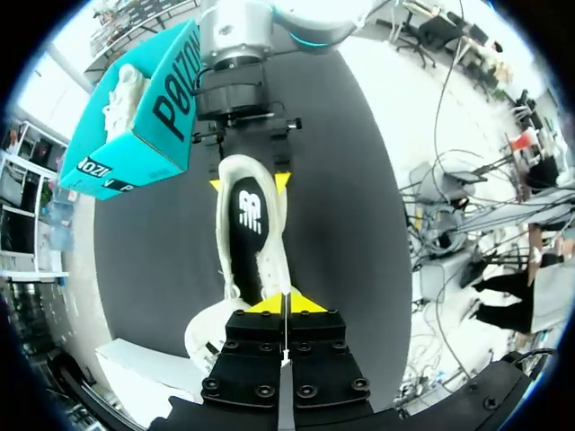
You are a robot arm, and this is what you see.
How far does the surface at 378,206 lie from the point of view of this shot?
29.6 centimetres
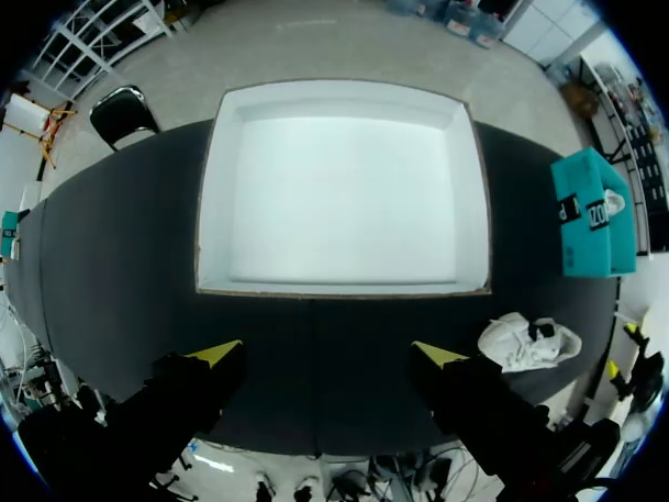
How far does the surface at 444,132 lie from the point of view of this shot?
36.1 centimetres
